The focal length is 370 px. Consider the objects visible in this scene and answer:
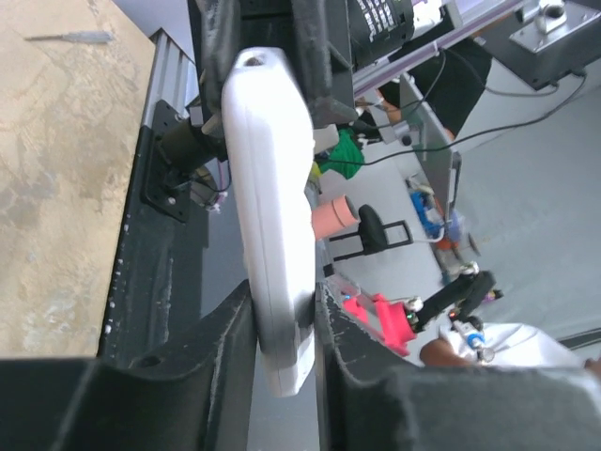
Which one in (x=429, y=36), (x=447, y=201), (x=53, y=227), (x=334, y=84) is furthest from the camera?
(x=447, y=201)

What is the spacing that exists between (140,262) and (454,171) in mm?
572

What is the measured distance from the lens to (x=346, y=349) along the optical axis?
0.264 feet

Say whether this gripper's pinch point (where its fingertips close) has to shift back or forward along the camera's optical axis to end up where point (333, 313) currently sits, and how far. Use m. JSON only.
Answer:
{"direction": "back", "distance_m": 0.043}

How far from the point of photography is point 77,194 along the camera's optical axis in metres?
0.354

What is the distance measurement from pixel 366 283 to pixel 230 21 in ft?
8.362

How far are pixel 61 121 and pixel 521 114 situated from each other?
9.545 feet

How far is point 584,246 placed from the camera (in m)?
2.311

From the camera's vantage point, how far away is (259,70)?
0.090 m

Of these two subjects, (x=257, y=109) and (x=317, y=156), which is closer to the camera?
(x=257, y=109)

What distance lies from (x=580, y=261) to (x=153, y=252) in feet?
8.811

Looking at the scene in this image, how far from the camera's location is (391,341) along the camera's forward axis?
0.971 metres

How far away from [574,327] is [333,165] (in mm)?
1869

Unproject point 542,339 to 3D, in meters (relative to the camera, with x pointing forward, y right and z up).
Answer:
(1.107, 0.721, -0.340)

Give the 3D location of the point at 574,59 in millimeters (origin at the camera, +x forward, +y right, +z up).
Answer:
(617, 456, 287)

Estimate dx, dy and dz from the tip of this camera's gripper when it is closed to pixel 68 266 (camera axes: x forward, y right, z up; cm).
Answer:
(16.7, -19.9, -0.9)

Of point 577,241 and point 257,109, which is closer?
point 257,109

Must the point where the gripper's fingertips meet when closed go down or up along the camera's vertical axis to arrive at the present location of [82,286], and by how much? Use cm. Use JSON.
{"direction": "down", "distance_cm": 2.6}

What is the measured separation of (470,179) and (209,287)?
2.689 m

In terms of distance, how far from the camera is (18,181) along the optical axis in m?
0.307

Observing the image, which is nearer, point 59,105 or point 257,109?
point 257,109

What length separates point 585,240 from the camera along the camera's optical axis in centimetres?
232.2

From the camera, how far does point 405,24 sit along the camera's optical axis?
9.55 inches

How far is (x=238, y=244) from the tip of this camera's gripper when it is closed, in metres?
0.432

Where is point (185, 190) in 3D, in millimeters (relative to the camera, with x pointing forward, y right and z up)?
(495, -164, 52)

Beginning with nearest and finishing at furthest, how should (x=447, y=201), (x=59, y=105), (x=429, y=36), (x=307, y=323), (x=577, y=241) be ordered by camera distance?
1. (x=307, y=323)
2. (x=59, y=105)
3. (x=429, y=36)
4. (x=447, y=201)
5. (x=577, y=241)

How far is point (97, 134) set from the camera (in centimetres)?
40.9
